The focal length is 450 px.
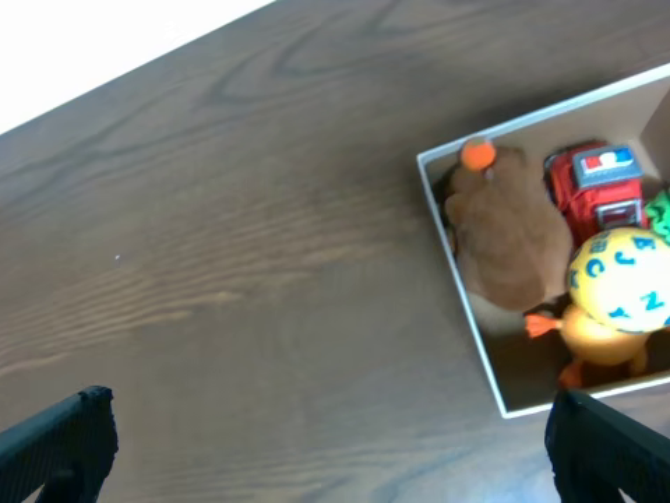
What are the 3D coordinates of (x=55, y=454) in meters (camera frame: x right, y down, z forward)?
(-0.047, 0.034, 0.075)

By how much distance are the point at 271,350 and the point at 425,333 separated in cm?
14.4

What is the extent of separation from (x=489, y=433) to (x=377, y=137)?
0.944 ft

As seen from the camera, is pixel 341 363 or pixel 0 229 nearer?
pixel 341 363

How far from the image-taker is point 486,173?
315mm

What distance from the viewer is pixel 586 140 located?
0.364 metres

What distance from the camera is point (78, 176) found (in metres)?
0.564

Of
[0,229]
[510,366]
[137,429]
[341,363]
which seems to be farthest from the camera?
[0,229]

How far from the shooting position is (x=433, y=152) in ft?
1.070

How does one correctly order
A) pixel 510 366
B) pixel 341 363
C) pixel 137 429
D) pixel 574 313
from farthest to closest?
pixel 137 429 > pixel 341 363 > pixel 510 366 > pixel 574 313

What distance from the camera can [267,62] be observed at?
526 mm

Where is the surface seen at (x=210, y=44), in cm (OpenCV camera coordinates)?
(-15.7, -25.9, 56.1)

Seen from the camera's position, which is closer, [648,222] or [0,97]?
[648,222]

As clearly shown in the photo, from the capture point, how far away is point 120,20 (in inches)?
20.72

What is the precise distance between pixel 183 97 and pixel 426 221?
33.9 centimetres

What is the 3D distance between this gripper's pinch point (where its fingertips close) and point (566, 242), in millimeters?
261

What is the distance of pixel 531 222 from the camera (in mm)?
299

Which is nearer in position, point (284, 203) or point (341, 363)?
point (341, 363)

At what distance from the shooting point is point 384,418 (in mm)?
383

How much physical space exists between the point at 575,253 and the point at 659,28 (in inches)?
10.17

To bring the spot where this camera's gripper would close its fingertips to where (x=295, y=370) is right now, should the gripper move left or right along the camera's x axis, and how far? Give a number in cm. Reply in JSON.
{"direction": "left", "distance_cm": 3.4}

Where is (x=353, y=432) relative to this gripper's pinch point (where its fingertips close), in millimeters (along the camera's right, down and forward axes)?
(19, 121, 292)

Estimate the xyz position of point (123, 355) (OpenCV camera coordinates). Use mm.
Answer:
(-224, 110, 473)

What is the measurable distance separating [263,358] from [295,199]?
0.161m

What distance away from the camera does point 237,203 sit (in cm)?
48.4

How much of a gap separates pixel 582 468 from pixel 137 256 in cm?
49.9

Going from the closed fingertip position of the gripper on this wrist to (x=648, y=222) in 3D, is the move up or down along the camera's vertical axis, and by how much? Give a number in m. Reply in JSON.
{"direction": "up", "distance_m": 0.054}
